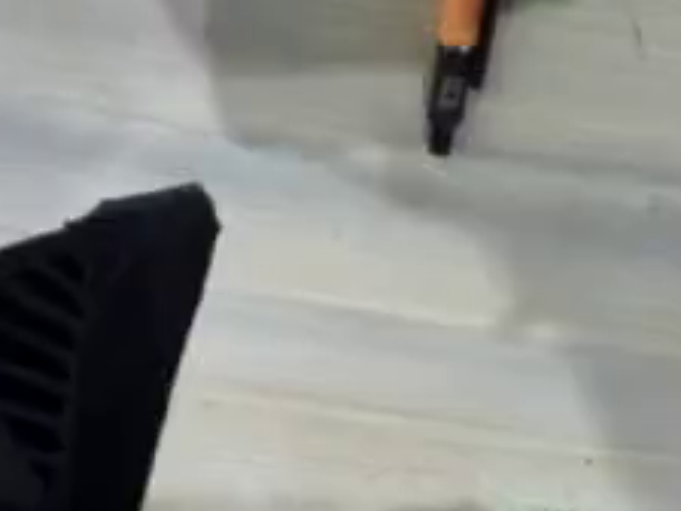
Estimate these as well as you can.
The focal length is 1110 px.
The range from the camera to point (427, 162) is 32.0 cm.
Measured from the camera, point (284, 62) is 30.9 cm away.
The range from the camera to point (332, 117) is 31.6 cm.
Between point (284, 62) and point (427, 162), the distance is 5.0 cm.
